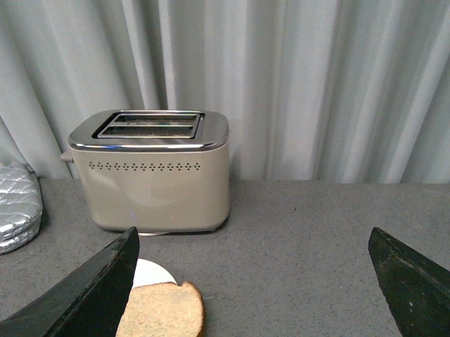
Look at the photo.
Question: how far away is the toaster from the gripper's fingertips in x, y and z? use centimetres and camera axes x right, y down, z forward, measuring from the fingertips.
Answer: (-11.7, -3.0, 31.6)

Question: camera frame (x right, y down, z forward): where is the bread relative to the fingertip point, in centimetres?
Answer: (-8.0, 14.9, 24.6)

